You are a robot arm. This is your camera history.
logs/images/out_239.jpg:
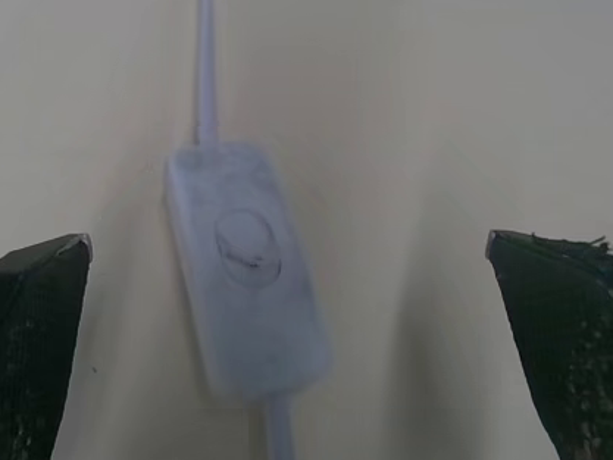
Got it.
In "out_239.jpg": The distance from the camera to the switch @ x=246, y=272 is 12.6 centimeters.
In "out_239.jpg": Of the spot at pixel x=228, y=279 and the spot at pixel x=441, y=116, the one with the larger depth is the spot at pixel x=441, y=116.
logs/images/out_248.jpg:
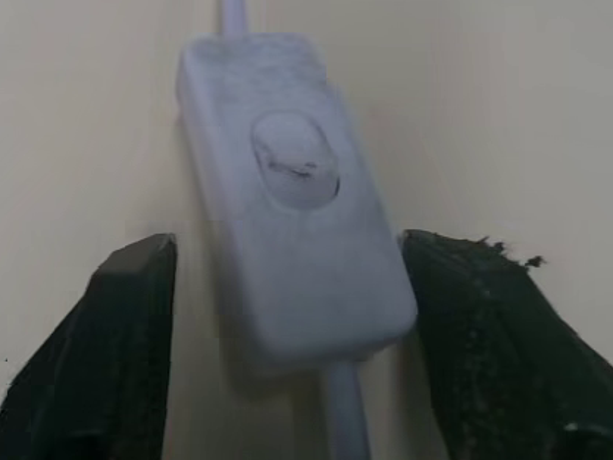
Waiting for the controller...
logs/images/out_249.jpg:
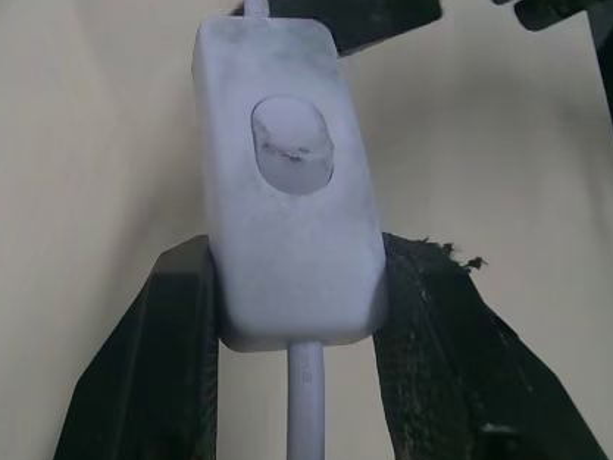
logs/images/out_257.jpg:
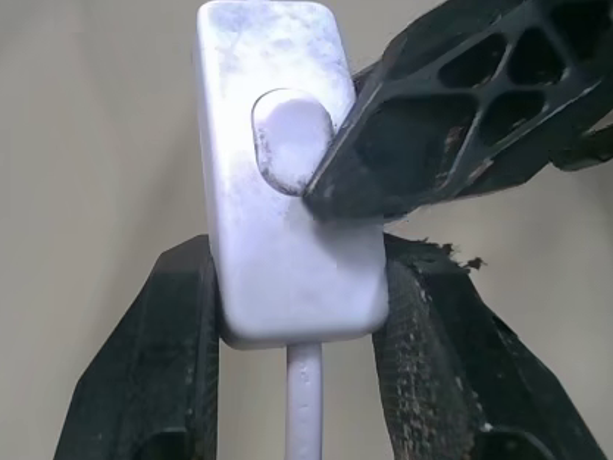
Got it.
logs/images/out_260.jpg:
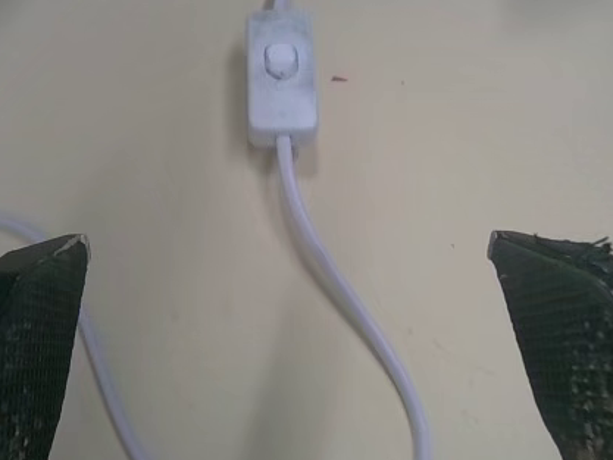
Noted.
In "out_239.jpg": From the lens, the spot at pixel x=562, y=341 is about 8.5 centimeters away.
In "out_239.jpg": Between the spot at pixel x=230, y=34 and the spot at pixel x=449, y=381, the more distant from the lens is the spot at pixel x=230, y=34.
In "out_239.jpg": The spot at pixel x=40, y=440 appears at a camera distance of 7.6 centimeters.
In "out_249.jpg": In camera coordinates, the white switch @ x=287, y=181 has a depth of 8.7 centimeters.
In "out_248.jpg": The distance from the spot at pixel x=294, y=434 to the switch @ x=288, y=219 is 3.5 centimeters.
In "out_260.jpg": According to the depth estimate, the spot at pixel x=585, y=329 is 8.1 centimeters from the camera.
